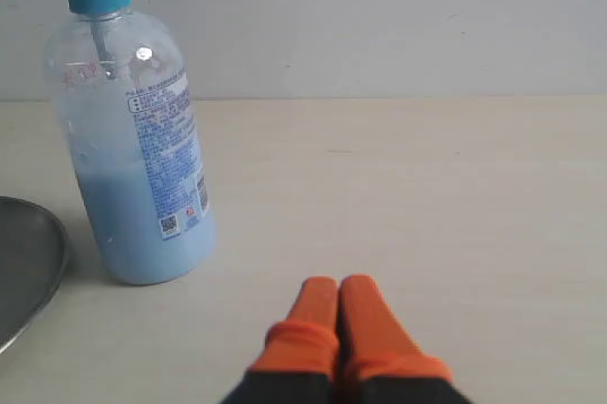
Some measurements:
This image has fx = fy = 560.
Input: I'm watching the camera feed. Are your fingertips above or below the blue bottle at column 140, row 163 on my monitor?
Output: below
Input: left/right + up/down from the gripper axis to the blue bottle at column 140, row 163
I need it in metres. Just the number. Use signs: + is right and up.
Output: -0.125, -0.054
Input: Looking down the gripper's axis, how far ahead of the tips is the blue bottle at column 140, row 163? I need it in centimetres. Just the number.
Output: 24.7
